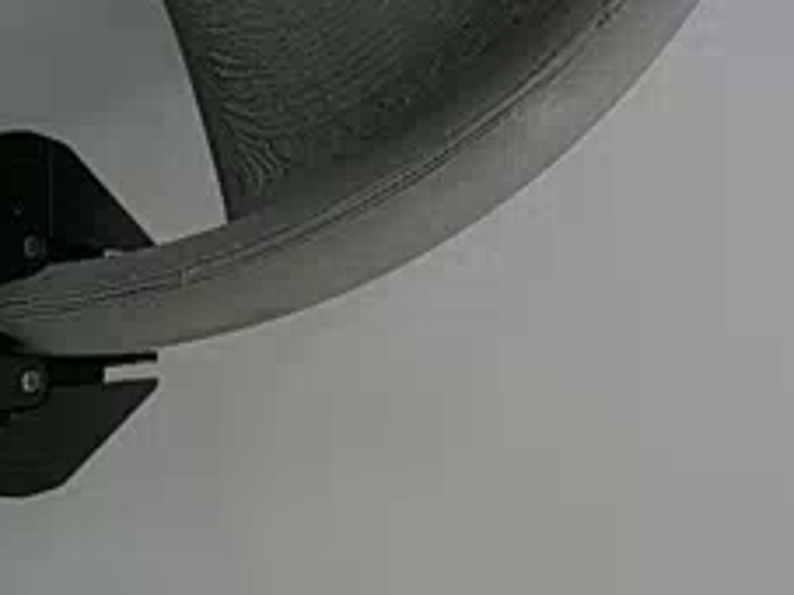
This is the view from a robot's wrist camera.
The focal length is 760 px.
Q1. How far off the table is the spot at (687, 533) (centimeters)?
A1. approx. 0.0 cm

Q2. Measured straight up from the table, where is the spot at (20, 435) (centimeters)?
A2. approx. 18.5 cm

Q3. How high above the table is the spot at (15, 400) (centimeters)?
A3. approx. 18.8 cm

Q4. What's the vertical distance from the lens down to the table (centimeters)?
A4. approx. 29.0 cm

